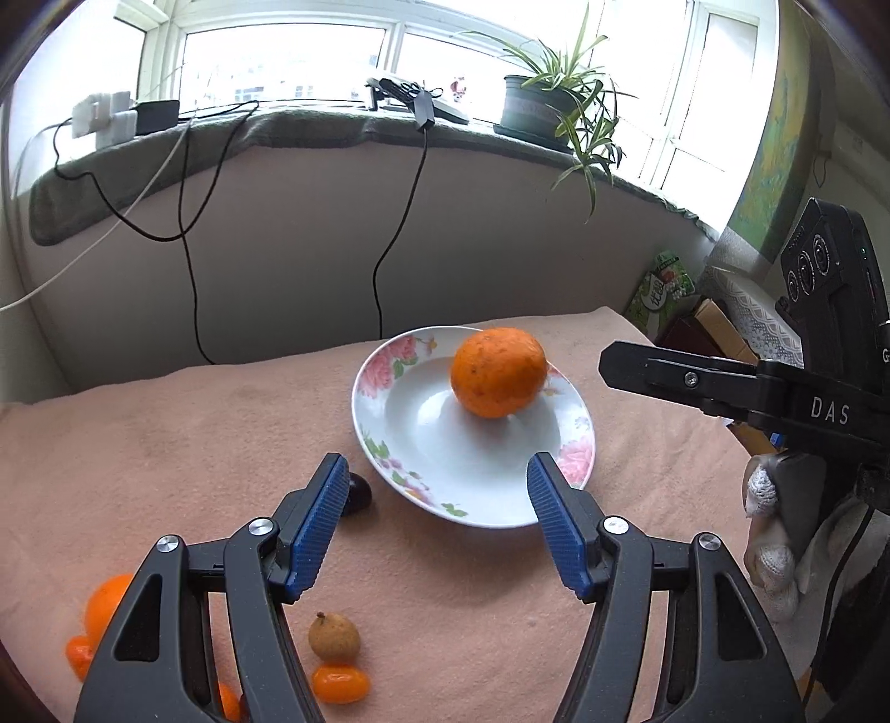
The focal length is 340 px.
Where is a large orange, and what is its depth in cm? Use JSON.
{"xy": [499, 370], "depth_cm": 22.2}
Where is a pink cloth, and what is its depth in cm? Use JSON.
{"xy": [468, 621], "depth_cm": 15.6}
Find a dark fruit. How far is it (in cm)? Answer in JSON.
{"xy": [360, 490], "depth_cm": 18.9}
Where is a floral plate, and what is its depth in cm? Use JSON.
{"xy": [455, 462], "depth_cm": 23.3}
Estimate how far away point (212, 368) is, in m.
0.248
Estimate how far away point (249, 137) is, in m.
0.234
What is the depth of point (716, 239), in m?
0.765
